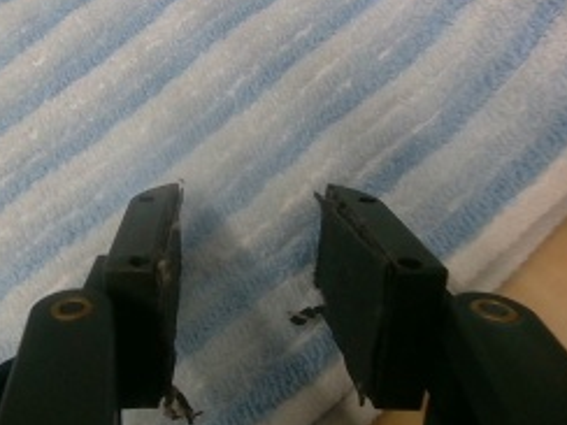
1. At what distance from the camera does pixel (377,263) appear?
76 mm
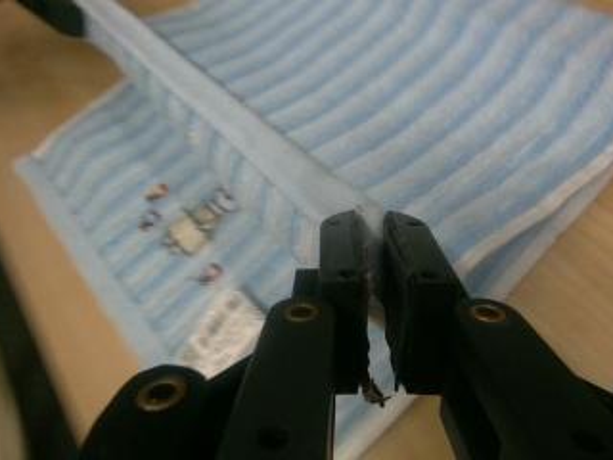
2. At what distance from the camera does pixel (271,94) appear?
241 mm
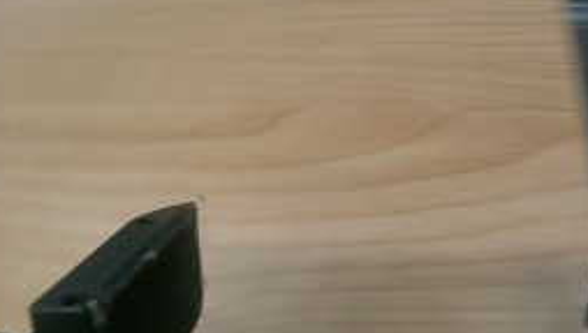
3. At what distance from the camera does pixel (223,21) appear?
218 mm
